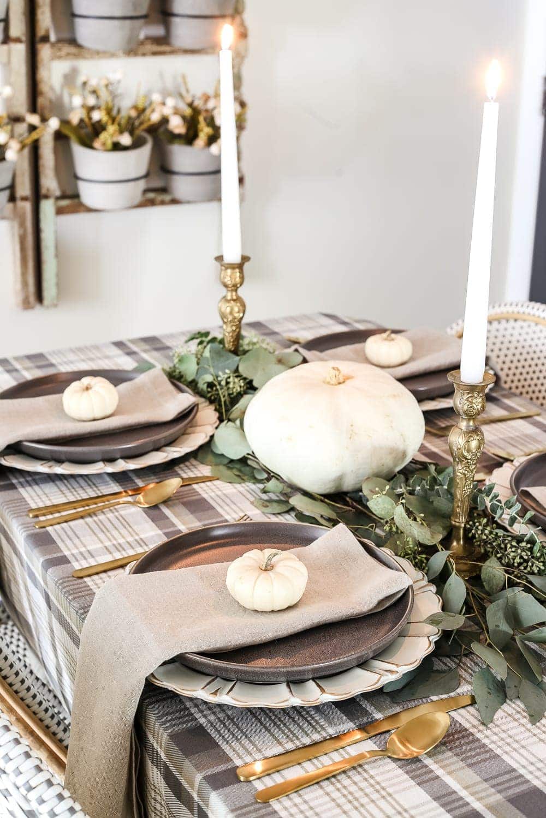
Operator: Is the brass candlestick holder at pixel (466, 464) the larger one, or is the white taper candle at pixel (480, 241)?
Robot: the white taper candle
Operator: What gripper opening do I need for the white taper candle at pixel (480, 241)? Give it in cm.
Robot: approximately 2 cm
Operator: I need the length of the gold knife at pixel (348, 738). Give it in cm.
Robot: approximately 22 cm
